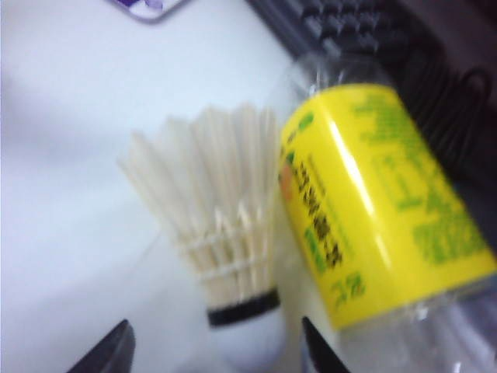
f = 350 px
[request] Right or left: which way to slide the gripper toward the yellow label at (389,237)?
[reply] right
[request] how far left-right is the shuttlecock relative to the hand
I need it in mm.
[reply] 7 left
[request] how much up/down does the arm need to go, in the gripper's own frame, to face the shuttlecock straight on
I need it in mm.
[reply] 27 up
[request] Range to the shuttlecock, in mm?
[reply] 110
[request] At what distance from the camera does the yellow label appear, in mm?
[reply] 116
